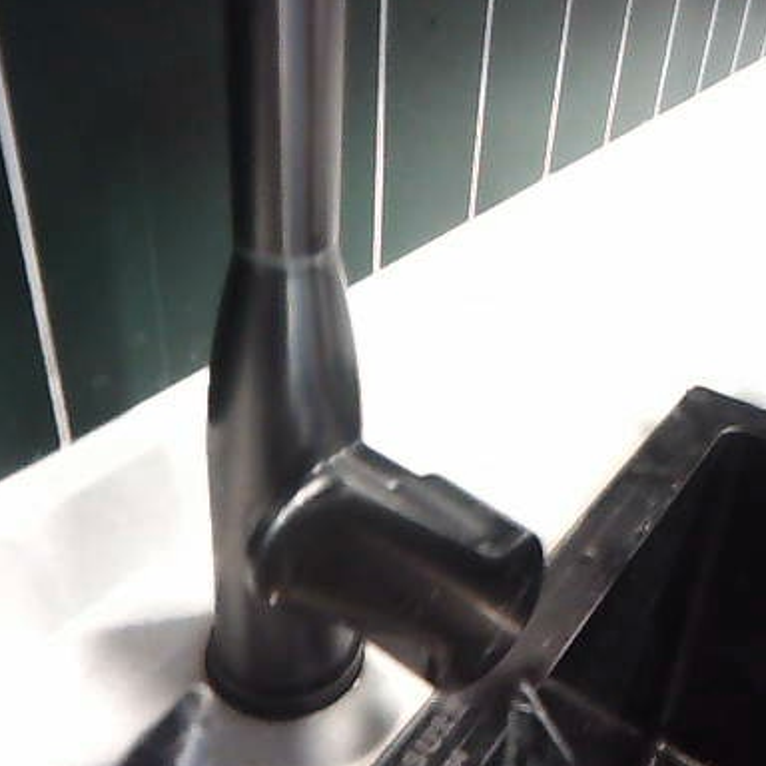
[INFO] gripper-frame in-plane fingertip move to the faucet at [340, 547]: Left by 0.017 metres, then down by 0.062 metres.
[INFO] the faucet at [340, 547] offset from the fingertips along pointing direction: 0.100 metres.
